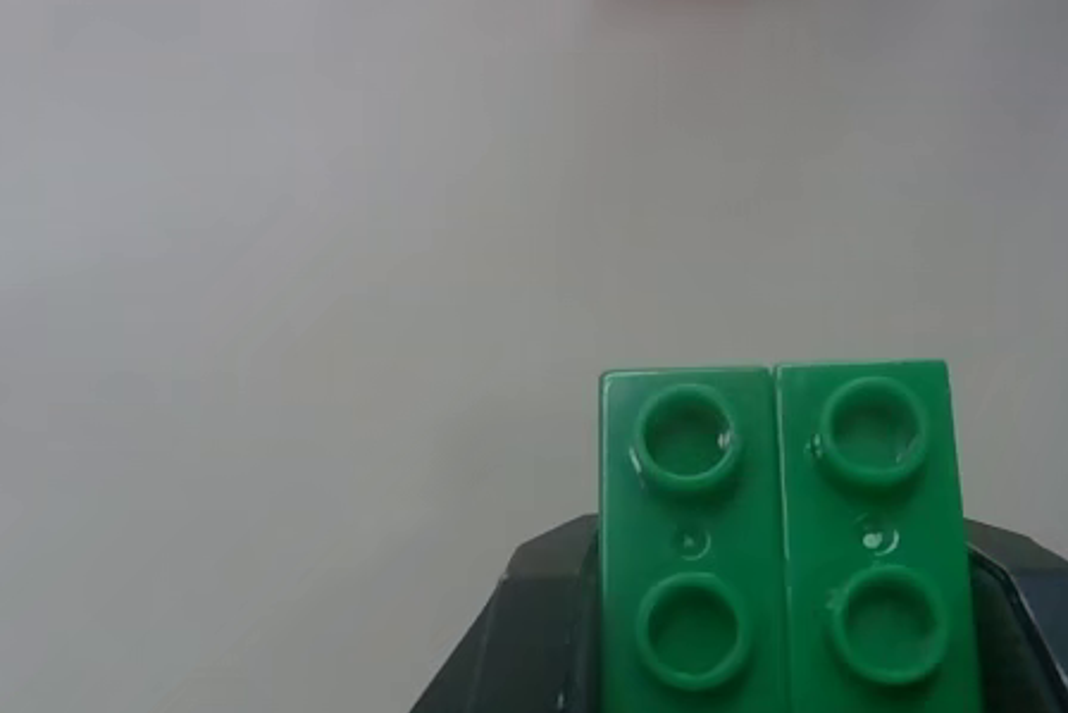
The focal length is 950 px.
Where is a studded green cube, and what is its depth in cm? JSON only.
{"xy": [783, 521], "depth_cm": 8.2}
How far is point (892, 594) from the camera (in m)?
0.08
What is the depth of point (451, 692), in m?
0.07
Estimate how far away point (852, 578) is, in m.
0.08
